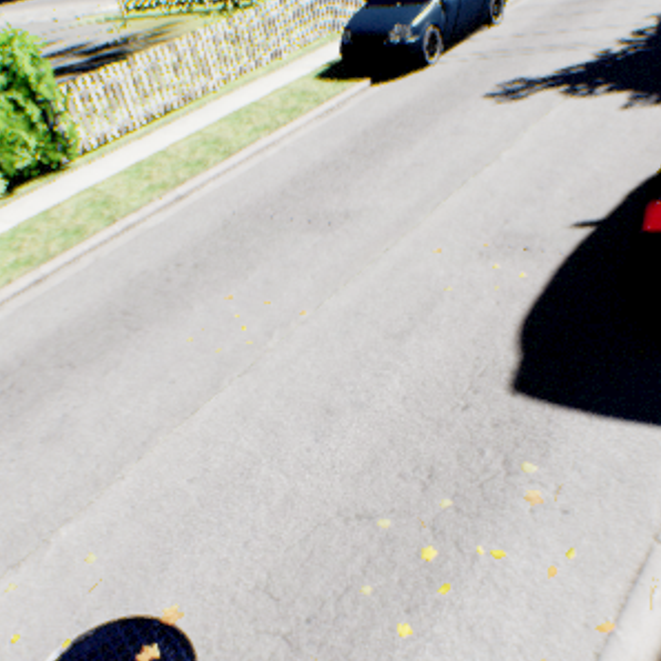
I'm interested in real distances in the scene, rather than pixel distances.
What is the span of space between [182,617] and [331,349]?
3198 millimetres

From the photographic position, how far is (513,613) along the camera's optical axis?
4.15m

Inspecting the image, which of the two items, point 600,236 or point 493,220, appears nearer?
point 600,236

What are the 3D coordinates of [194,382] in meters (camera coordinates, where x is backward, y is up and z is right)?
(-7.05, -0.56, -1.35)

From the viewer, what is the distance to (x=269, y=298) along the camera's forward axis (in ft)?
27.1

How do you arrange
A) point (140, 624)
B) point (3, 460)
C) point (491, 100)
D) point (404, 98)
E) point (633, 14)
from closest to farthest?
point (140, 624) → point (3, 460) → point (491, 100) → point (404, 98) → point (633, 14)

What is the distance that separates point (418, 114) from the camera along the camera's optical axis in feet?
42.8

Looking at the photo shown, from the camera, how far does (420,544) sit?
4.75 m

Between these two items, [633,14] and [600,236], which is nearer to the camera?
[600,236]

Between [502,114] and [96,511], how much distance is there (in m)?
9.42

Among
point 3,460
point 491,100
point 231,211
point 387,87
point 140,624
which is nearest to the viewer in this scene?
point 140,624

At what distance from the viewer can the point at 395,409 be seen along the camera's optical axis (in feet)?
19.9

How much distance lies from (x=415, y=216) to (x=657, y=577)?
606 centimetres

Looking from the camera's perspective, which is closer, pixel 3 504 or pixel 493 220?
pixel 3 504

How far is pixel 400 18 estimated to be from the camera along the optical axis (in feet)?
49.9

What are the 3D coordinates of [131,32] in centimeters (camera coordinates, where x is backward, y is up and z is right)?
(-2831, 1082, -736)

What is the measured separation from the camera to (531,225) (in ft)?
28.1

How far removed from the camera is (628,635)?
389 centimetres

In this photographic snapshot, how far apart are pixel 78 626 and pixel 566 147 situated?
8.90 meters

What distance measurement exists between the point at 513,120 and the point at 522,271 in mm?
4962

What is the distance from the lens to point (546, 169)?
389 inches

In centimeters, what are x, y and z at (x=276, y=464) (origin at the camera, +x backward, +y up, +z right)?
(-575, -113, -45)

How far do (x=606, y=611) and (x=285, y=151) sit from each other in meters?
10.2
